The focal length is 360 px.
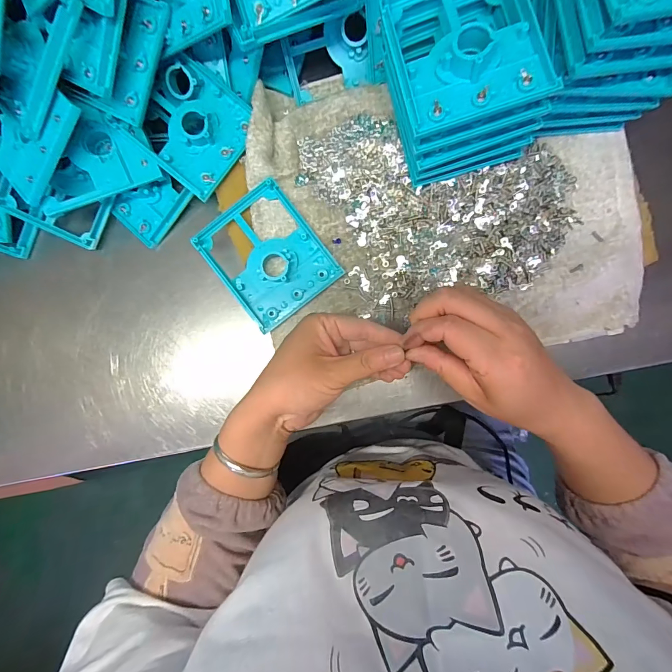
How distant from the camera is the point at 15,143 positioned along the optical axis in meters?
0.312

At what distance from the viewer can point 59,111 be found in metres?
0.297

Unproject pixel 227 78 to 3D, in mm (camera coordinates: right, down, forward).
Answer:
(-103, -245, 340)

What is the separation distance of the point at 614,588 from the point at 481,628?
77mm

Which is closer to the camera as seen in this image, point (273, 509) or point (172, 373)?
point (273, 509)

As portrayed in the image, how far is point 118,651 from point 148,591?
0.044 m

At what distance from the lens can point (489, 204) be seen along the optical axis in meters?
0.335

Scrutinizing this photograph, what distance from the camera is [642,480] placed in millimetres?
253

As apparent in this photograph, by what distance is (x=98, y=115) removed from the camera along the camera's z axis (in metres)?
0.328

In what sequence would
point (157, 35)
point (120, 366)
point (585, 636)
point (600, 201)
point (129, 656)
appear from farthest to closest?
point (120, 366) → point (600, 201) → point (157, 35) → point (129, 656) → point (585, 636)

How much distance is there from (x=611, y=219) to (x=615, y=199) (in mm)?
18

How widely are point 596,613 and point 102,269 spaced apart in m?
0.481

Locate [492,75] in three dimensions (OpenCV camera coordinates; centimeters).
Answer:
(10.7, -17.9, 24.6)

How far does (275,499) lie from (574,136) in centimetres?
43.0

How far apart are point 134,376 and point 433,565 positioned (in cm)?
32.8

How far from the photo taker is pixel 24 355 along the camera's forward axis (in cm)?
38.0

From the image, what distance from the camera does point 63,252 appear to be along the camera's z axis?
383 millimetres

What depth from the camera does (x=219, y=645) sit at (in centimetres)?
19.0

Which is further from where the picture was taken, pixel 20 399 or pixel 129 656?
pixel 20 399

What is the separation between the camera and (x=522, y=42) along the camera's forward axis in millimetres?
247

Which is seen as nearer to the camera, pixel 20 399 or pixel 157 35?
pixel 157 35

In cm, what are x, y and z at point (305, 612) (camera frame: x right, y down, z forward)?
(-1.7, 15.3, 19.8)

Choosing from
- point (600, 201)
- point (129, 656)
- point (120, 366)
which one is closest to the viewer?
point (129, 656)
